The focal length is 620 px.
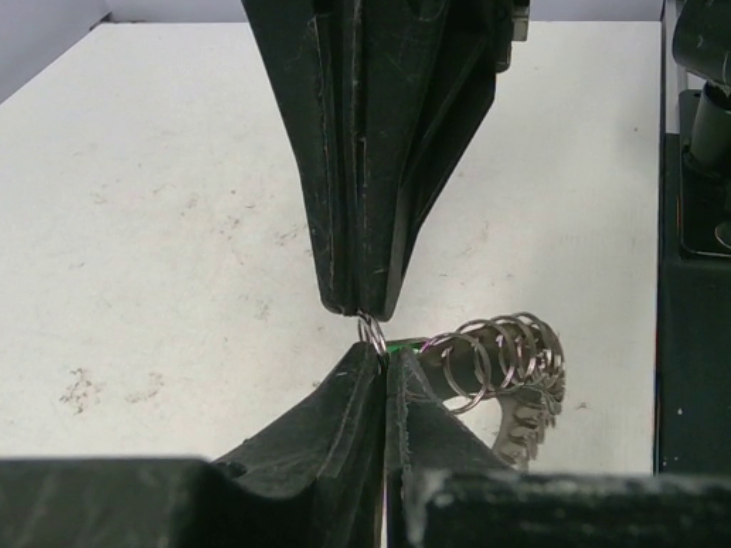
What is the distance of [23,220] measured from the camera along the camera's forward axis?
553mm

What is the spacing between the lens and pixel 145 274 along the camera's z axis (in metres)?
0.475

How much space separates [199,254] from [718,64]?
37.9 centimetres

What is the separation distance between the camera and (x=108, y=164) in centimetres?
59.2

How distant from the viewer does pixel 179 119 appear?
2.070 ft

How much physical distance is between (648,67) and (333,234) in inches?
20.80

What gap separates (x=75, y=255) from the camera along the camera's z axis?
506 mm

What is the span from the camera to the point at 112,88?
2.315 ft

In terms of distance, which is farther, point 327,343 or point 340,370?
point 327,343

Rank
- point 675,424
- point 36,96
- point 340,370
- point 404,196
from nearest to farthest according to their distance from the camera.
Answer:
point 340,370, point 404,196, point 675,424, point 36,96

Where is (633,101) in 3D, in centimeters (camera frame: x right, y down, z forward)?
(23.7, -15.2, 52.6)

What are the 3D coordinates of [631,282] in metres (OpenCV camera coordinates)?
(0.173, 0.006, 0.387)

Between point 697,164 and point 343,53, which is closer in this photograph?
point 343,53

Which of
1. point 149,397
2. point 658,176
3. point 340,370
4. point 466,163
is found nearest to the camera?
point 340,370

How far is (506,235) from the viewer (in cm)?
43.7

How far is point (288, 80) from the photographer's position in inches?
5.38

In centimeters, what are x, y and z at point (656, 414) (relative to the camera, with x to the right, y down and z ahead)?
(16.0, 7.7, 32.4)

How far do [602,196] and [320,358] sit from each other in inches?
9.50

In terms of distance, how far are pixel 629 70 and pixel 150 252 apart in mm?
457

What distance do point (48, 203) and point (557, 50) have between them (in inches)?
19.86

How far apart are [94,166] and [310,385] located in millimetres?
356

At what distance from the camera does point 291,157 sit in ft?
1.805

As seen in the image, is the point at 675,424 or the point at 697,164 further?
the point at 697,164
